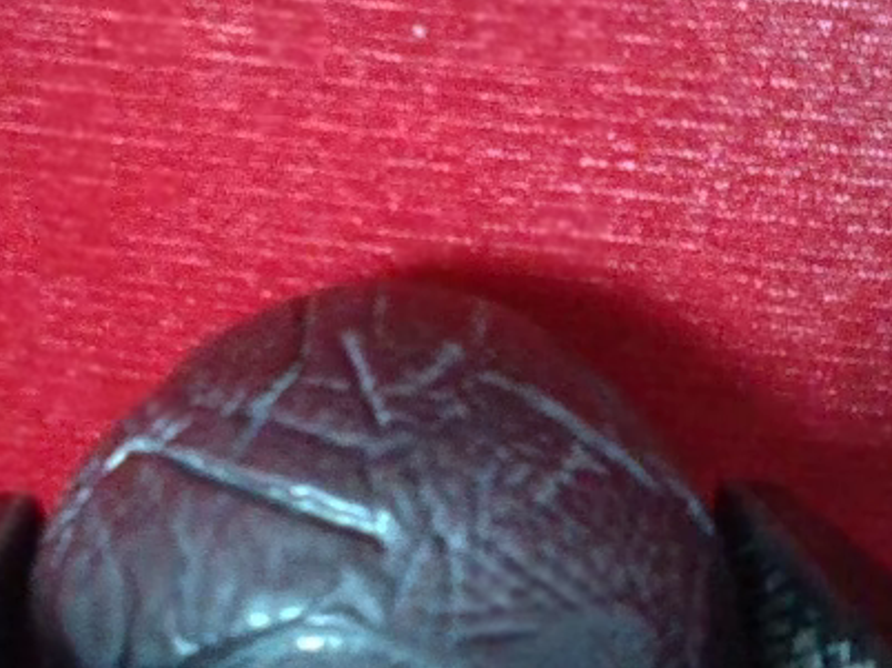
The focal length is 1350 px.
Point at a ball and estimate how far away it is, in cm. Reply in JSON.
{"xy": [380, 553], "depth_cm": 8.2}
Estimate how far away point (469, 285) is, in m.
0.128
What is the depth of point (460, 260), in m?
0.128
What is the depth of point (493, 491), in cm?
8.5
